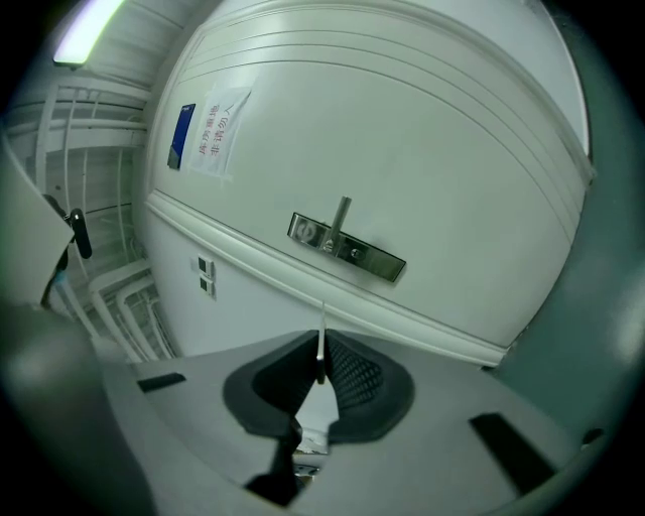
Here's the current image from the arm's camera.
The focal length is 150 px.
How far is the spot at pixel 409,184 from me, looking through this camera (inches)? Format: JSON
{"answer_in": 12.4}

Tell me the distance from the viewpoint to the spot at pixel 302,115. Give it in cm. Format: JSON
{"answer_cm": 30.8}

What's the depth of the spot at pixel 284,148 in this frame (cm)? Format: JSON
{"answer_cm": 34.7}

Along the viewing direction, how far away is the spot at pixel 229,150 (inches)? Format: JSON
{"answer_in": 14.8}

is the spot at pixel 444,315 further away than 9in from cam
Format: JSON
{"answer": true}

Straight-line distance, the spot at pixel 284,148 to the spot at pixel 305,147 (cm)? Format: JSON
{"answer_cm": 5.9}

